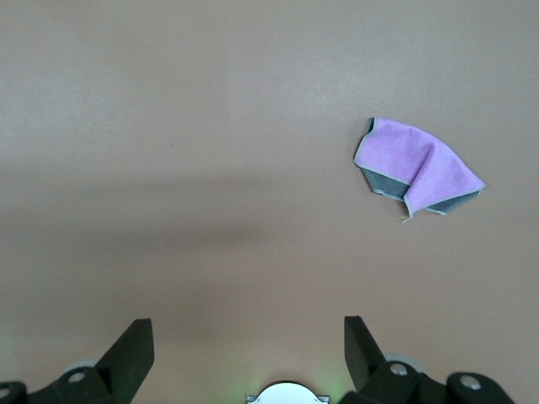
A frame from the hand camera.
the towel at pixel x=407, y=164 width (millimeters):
126
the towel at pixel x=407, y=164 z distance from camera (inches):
23
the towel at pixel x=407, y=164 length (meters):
0.22
